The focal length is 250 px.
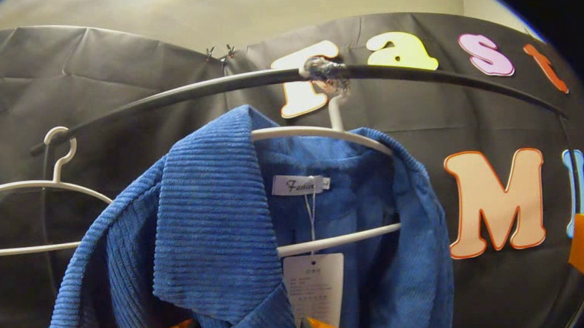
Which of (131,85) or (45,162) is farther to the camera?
(131,85)

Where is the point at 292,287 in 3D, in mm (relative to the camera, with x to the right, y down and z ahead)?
(4, 101, 156)

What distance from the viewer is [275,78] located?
210 millimetres

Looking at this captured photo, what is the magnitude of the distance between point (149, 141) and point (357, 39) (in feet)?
2.657

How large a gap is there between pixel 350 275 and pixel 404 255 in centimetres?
6.0

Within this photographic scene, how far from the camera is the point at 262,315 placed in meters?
0.088

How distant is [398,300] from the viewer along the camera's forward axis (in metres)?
0.177

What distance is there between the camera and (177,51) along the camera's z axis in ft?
2.873

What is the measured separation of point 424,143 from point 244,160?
591 millimetres

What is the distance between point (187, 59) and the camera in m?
0.918

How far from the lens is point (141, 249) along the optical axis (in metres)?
0.089

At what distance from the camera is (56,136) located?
21.2 centimetres

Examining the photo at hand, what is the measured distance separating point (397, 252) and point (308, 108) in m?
0.657

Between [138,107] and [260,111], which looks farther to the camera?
[260,111]

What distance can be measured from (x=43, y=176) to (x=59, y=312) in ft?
0.880

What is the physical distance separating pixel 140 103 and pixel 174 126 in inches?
23.85

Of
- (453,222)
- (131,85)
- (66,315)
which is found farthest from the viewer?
(131,85)

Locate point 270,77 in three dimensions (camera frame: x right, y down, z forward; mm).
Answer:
(-16, -90, 209)

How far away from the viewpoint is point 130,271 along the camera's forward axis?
82 millimetres

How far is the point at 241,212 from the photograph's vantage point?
0.337 ft

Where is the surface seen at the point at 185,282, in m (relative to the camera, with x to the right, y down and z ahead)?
(-0.044, 0.056, 0.084)

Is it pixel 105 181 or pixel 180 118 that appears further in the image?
pixel 180 118

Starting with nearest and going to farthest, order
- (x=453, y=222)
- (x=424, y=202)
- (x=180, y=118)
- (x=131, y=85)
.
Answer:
(x=424, y=202) < (x=453, y=222) < (x=131, y=85) < (x=180, y=118)
